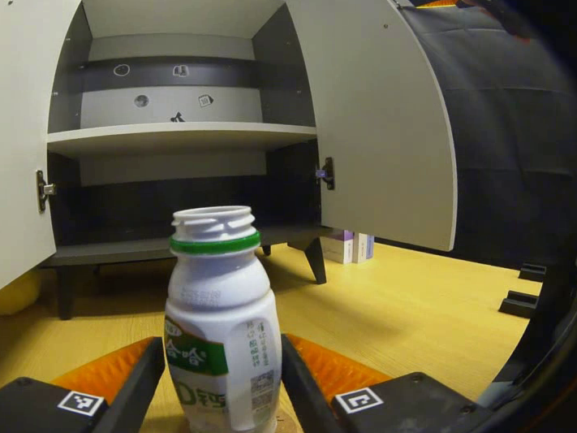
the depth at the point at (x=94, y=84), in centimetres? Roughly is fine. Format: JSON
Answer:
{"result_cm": 47}
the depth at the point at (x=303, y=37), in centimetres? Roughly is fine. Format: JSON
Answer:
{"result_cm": 45}
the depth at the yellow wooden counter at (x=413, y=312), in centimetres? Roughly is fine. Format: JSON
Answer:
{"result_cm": 41}
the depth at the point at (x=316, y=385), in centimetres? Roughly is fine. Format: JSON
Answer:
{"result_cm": 9}
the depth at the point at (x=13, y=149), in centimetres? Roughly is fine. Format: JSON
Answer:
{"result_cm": 16}
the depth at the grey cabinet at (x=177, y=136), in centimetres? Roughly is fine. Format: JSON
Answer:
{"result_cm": 40}
